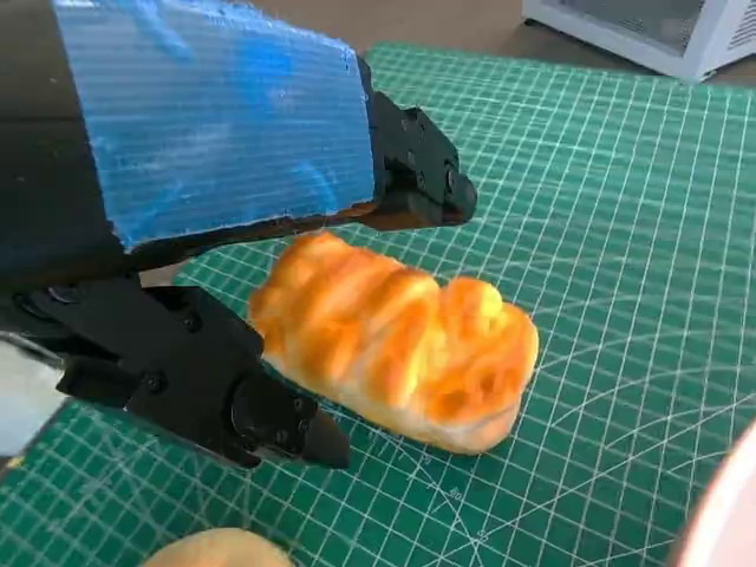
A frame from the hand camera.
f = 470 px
the loaf at pixel x=396, y=343 end-to-end length: 104 mm
the loaf at pixel x=396, y=343_width: 55 mm
the loaf at pixel x=396, y=343 range from camera: 154 mm
